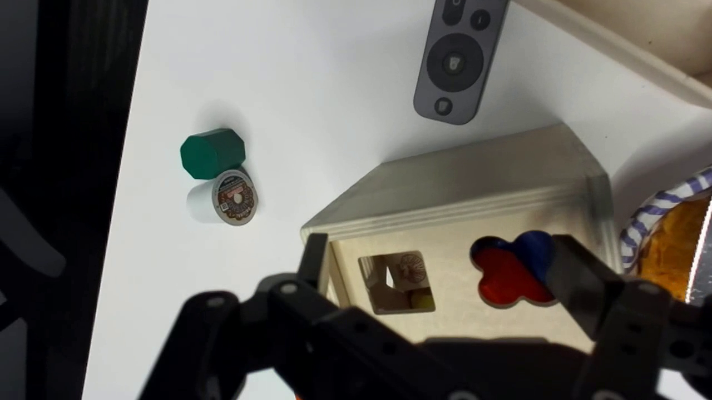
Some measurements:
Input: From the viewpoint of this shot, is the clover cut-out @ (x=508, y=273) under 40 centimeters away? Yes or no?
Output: Yes.
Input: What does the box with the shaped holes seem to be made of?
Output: Pale wood.
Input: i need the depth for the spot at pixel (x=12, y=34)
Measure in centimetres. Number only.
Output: 126.8
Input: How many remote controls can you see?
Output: I can see one remote control.
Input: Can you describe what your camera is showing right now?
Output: Past my black gripper, I see a white table with a pale box that has cut-out holes, a dark grey remote, a green block beside a small pod-like item, and part of a striped cloth-lined container at the right edge.
